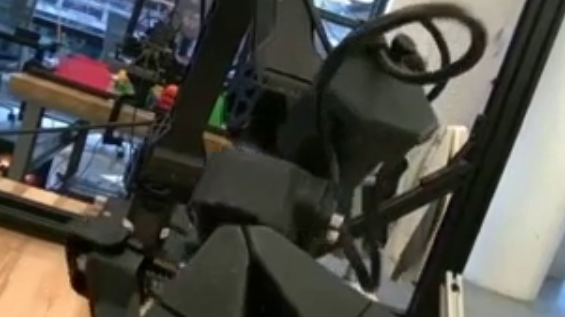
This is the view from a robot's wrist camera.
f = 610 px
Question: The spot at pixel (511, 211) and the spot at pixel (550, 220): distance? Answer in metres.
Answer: Approx. 0.251 m

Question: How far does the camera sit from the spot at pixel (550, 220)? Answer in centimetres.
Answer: Approx. 402.7 cm

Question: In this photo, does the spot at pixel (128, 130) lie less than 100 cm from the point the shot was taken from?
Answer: No

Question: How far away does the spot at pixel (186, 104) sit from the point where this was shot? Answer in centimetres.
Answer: Approx. 65.8 cm

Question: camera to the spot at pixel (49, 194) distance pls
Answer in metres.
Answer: Approx. 0.841 m

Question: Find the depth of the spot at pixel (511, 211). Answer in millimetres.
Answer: Approx. 3997 mm

